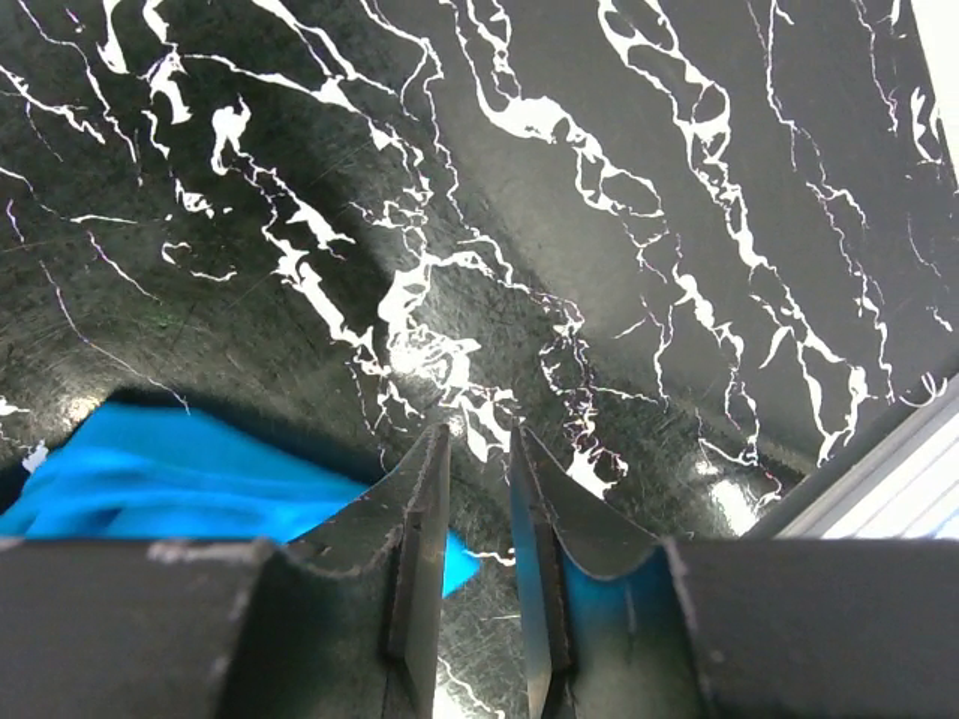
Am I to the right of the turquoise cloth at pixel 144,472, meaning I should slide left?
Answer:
Yes
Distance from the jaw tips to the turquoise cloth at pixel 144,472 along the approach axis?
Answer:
About 10 mm
